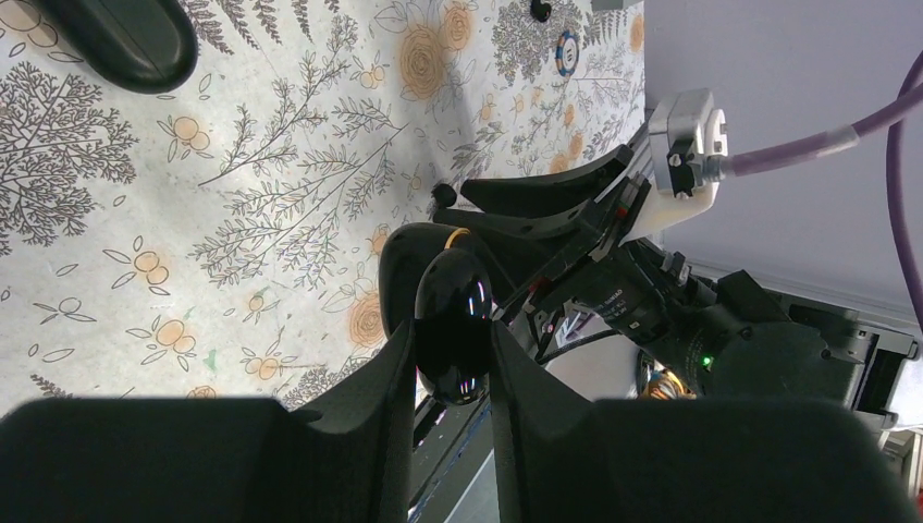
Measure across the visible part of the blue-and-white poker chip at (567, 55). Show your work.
Actual size ≈ 4.0 cm
Opposite edges: (567, 31), (567, 76)
Size in the image = 76 - 31 = 45 px
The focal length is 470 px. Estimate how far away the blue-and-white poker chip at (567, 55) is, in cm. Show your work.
Depth = focal length * actual size / size in the image = 470 * 4.0 / 45 = 41.8 cm
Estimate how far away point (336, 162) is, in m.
0.27
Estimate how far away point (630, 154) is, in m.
0.28
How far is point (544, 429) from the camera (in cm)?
6.2
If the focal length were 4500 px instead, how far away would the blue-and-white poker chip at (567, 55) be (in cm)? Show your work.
Depth = focal length * actual size / size in the image = 4500 * 4.0 / 45 = 400.0 cm
